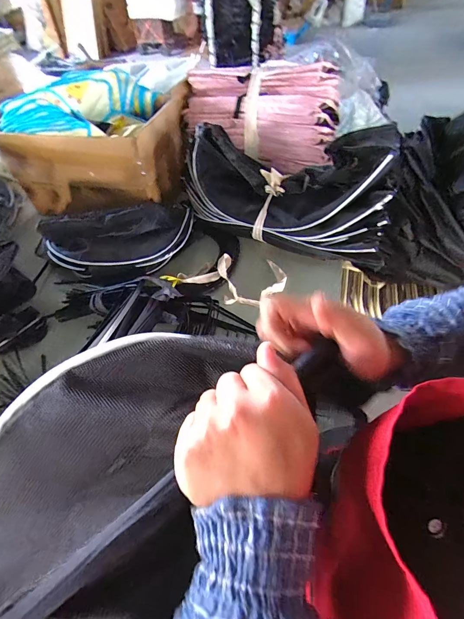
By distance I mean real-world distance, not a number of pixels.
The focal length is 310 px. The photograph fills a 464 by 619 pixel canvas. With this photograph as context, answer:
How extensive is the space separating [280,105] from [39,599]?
1.251 meters

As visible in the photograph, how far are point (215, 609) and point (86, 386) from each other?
0.185 metres

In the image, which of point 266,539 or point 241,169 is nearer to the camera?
point 266,539

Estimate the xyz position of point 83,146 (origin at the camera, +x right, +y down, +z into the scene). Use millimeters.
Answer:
(-446, -491, 945)

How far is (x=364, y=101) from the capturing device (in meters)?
1.705

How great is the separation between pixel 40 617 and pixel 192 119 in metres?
1.363

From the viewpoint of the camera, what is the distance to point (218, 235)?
1.031 m

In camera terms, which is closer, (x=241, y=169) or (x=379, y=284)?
(x=241, y=169)

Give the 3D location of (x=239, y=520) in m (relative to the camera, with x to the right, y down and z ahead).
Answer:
(0.004, 0.122, 0.180)

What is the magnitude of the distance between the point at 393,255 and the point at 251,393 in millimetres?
1005

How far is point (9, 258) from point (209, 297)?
570 millimetres

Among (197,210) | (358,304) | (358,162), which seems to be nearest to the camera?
(358,162)

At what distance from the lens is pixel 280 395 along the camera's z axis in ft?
0.643

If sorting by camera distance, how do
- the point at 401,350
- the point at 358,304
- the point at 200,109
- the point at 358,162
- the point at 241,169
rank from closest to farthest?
the point at 401,350, the point at 358,162, the point at 241,169, the point at 200,109, the point at 358,304

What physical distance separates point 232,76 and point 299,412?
130.8 cm

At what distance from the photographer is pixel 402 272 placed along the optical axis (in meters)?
1.246

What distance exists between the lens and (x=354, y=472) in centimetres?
24.7

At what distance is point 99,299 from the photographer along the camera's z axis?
0.811 metres

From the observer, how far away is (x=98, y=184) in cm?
103.1

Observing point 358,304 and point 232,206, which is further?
point 358,304

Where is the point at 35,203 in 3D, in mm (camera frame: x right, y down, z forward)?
(-756, -407, 1205)

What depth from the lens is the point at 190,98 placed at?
3.955 ft

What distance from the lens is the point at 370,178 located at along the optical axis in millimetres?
742
